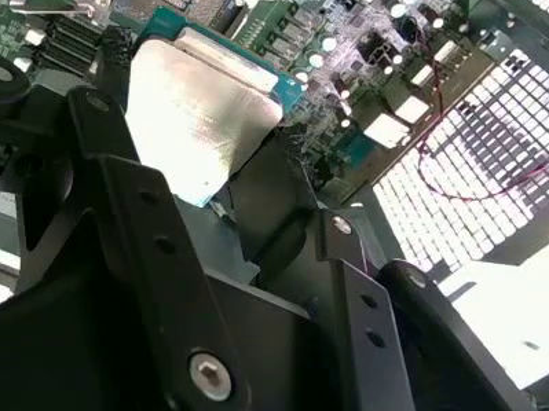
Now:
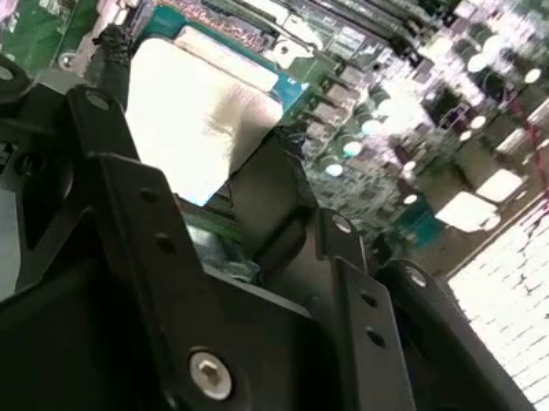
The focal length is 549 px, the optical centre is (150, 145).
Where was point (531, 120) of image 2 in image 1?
[437, 58]
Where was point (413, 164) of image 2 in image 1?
[348, 93]
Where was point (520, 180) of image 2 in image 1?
[427, 107]
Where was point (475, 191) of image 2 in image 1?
[394, 114]
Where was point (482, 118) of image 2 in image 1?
[400, 57]
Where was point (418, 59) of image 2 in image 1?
[353, 3]
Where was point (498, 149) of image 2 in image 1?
[412, 82]
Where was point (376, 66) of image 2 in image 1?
[322, 11]
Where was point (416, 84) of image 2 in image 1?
[352, 27]
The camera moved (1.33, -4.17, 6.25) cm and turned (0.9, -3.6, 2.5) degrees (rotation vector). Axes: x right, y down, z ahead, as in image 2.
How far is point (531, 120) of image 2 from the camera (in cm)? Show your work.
Same point in image 1: (437, 58)
Lens distortion: too large to triangulate
Estimated depth: about 24.0 cm
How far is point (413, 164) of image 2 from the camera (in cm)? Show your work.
Same point in image 1: (348, 93)
Lens distortion: small
Without the rotation = (348, 93) rotated by (-0.9, 3.6, -2.5) degrees = (385, 91)
Parallax in y = 91 - 164 = -73 px
Pixels from centre = 91 - 145 = -54 px
Depth = (focal length * move down - pixels from centre * move ahead) / parallax = (549 * (-4.17) - (-54) * 6.25) / (-73) = (-2289.33 - (-337.5)) / (-73) = -1951.83 / (-73) = 26.7 cm
